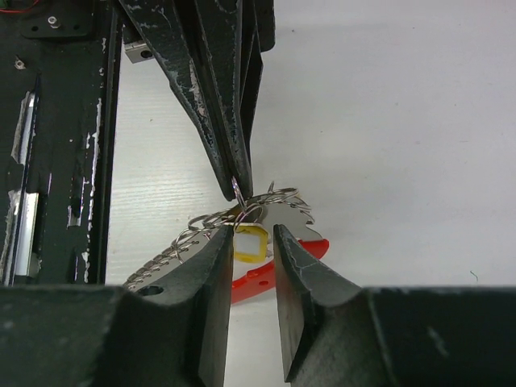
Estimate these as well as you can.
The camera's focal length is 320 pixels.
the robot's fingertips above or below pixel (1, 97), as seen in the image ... below
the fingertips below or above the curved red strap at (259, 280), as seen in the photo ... above
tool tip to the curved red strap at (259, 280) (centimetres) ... 6.8
